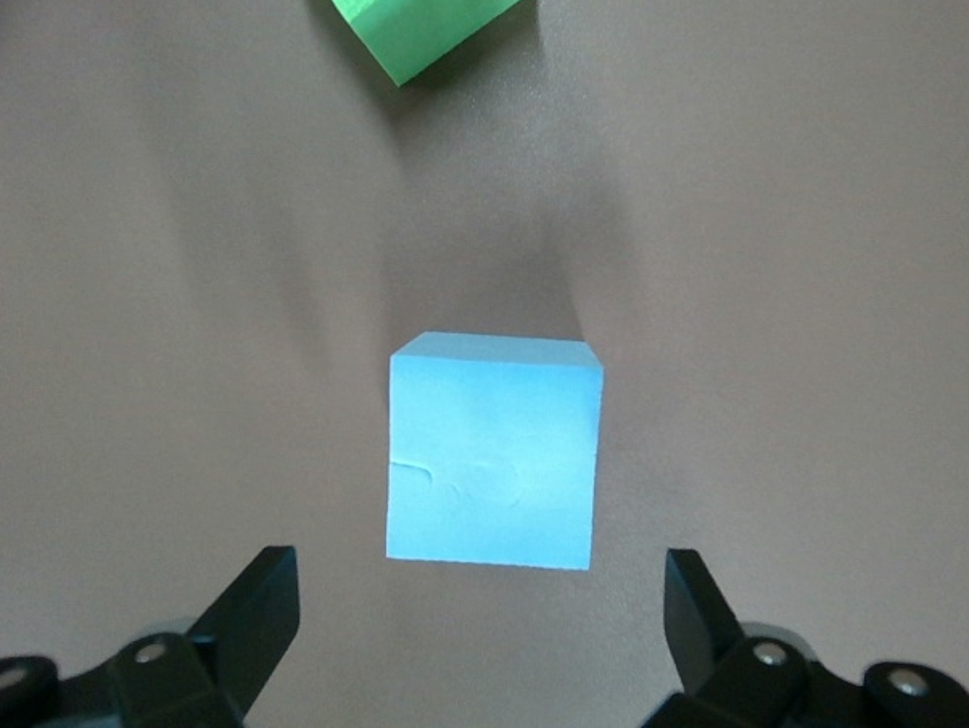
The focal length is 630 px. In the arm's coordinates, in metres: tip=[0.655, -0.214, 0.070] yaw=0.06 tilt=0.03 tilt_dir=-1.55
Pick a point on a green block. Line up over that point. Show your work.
Green block: at (422, 7)
Going straight down, the gripper lands at: (484, 555)
Error right in the image: about -0.014 m
Error up in the image: about 0.156 m
Image right, in the arm's axes = (cos(yaw), sin(yaw)) = (cos(0.06), sin(0.06)) = (0.998, 0.060)
Image up, in the arm's axes = (-sin(yaw), cos(yaw)) = (-0.060, 0.998)
Move = error right * image right + error up * image up = -0.014 * (0.998, 0.060) + 0.156 * (-0.060, 0.998) = (-0.023, 0.155) m
New position = tip + move = (0.655, -0.214) + (-0.023, 0.155) = (0.632, -0.059) m
Distance to move = sqrt((-0.023)^2 + 0.155^2) = 0.157 m
Lined up before moving (within 0.02 m)? 0.157 >= 0.02, so no
